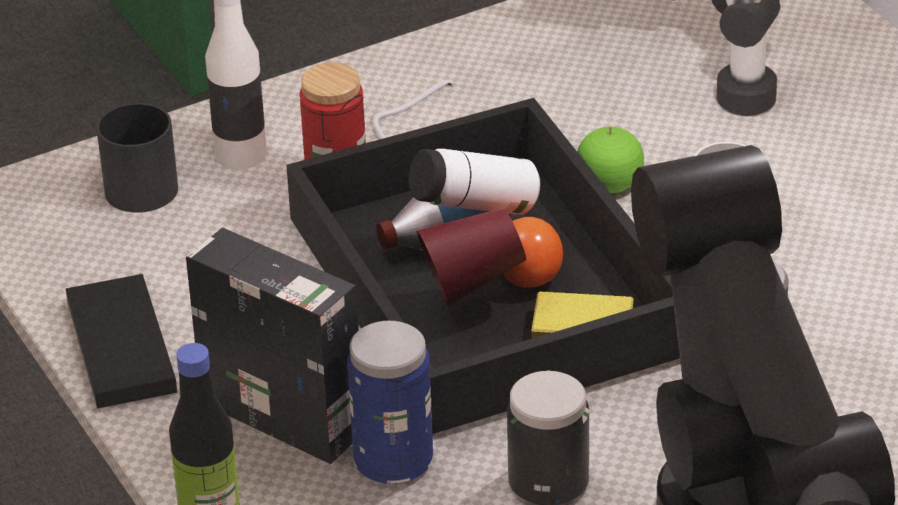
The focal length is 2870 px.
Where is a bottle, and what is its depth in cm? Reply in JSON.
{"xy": [201, 436], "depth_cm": 270.7}
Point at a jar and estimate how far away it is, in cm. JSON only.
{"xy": [331, 109], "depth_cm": 315.6}
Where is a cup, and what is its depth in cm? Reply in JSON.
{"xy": [471, 252], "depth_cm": 298.7}
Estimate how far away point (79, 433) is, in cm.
409.8
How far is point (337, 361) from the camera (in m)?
2.831
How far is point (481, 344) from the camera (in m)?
3.030
